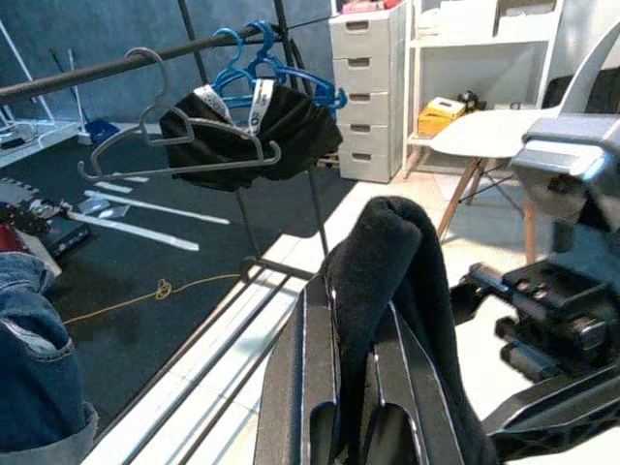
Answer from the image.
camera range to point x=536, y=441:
134mm.
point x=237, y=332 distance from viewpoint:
1066mm.
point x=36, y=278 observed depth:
384mm.
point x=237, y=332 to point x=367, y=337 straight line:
1047mm.
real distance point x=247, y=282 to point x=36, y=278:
960mm.
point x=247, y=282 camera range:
1333mm.
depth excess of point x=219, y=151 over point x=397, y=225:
704mm.
